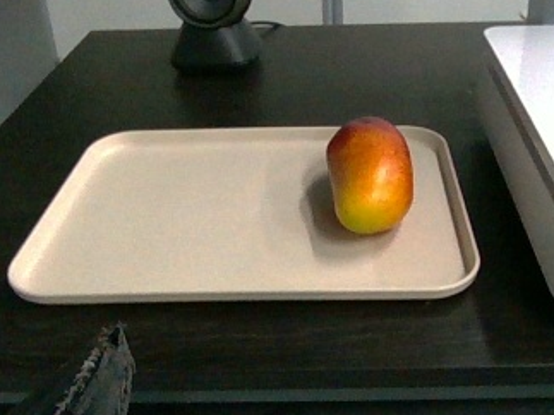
The point at 35,120 vs the flat beige tray at 189,220, which is nearer the lens? Format: JSON
Answer:
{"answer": "flat beige tray at 189,220"}
Of the two, the point at 463,177 and the round black scanner at 211,2, which is closest to the camera? Format: JSON
Answer:
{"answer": "point at 463,177"}
Which object, the dark red mango at 369,175 or the point at 462,347, has more distance to the camera? Format: JSON
Answer:
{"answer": "dark red mango at 369,175"}
